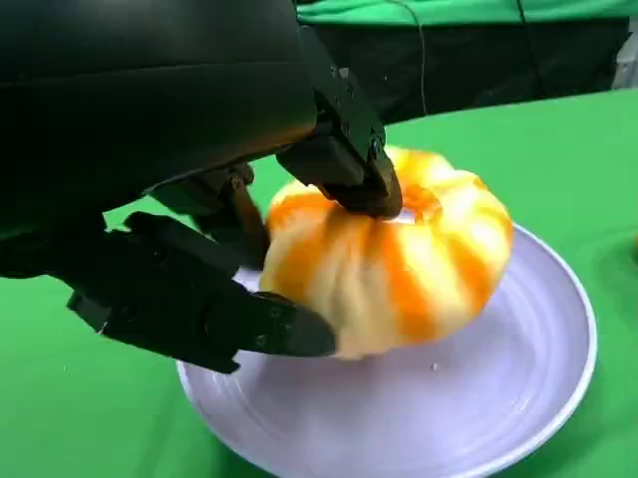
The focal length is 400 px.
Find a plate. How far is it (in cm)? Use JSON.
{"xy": [457, 407], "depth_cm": 16.6}
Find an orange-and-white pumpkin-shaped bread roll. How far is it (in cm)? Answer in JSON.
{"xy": [393, 284], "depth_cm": 13.8}
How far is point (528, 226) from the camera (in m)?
0.270
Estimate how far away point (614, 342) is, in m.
0.187
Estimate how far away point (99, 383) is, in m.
0.204
